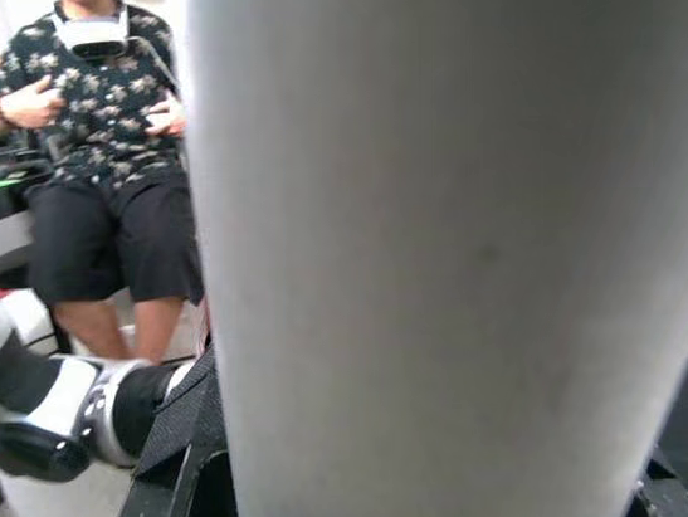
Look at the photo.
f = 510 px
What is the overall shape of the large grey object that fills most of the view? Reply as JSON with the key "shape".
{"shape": "tapered, narrower towards the bottom"}
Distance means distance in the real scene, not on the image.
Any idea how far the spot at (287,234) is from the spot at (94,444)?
328 millimetres.
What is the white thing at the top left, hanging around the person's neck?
A white headset-like device
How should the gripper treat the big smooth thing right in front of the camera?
Move slowly and grip gently
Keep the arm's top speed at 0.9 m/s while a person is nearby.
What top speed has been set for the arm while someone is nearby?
The arm's top speed is set to 0.9 m/s.
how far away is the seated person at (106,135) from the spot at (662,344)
1494 millimetres.
